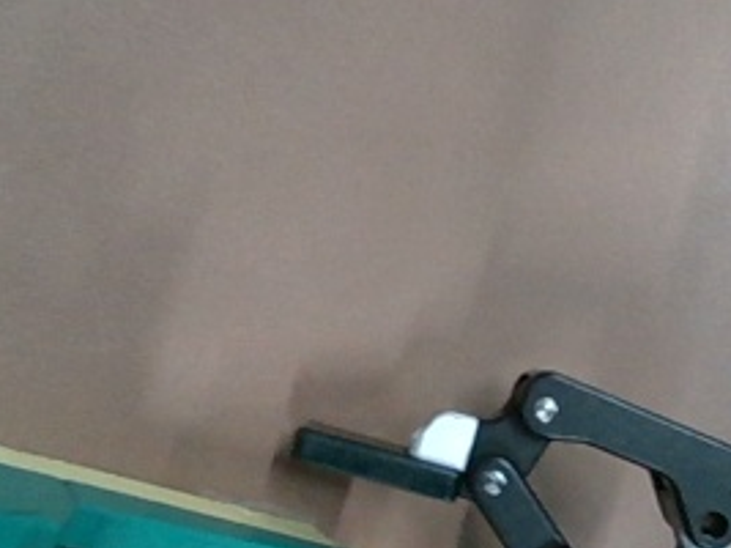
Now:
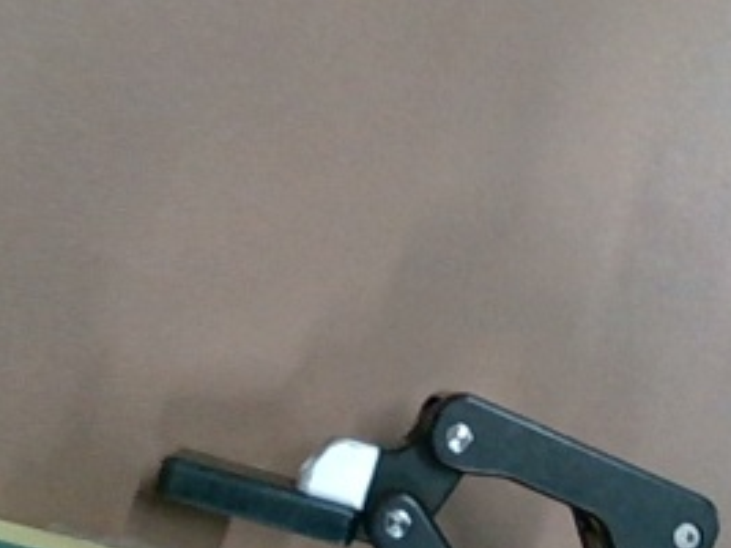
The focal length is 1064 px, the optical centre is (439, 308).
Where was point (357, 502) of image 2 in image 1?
[460, 465]
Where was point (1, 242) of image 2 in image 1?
[160, 258]
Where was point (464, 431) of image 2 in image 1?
[550, 403]
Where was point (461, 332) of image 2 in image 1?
[544, 319]
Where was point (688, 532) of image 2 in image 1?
out of view
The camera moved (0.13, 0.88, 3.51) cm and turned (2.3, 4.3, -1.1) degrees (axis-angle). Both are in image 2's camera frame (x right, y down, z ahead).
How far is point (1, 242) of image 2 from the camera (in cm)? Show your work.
Match in image 1: (160, 258)
Lens distortion: small
Corrected for the turn = (160, 258) rotated by (-2.3, -4.3, 1.1) degrees = (74, 294)
Disparity in x = 74 - 1 = 73 px
Pixels from centre = 74 - 439 = -365 px
Depth = (focal length × move right - pixels from centre × move ahead) / disparity = (1064 × 0.13 - (-365) × 3.51) / 73 = (138.32 - (-1281.15)) / 73 = 1419.47 / 73 = 19.4 cm
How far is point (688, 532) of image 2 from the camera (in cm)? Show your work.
Match in image 1: out of view, so can't triangulate
Depth by eye ≈ 20.6 cm
